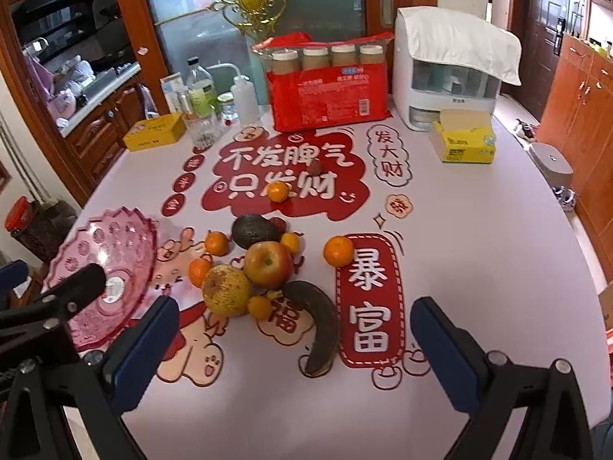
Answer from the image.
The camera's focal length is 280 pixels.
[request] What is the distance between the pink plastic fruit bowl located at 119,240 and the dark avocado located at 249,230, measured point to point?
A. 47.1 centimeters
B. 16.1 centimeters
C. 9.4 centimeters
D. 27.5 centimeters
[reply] D.
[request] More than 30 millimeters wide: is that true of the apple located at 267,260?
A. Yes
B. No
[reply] A.
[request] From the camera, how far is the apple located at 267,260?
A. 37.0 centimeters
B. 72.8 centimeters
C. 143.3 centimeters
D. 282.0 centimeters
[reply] A.
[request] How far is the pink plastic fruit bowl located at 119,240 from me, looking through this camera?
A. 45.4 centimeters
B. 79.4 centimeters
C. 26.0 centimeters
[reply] A.
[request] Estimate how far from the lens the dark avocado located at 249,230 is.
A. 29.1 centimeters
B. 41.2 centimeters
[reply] B.
